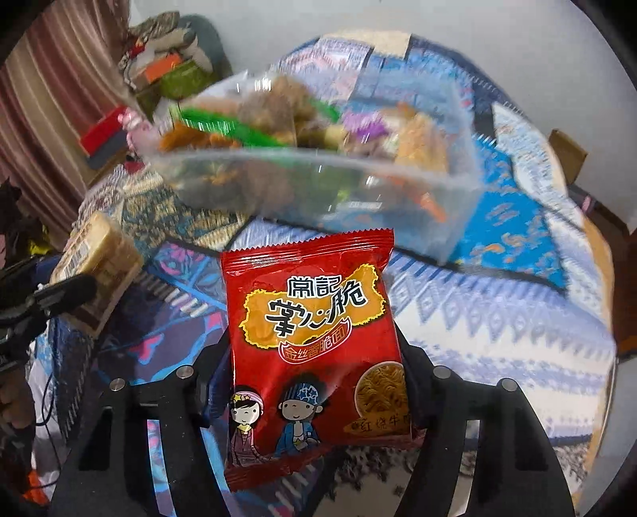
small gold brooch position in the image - No small gold brooch in this image
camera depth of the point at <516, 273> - 12.4cm
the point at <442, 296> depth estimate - 13.3cm
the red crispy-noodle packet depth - 9.2cm
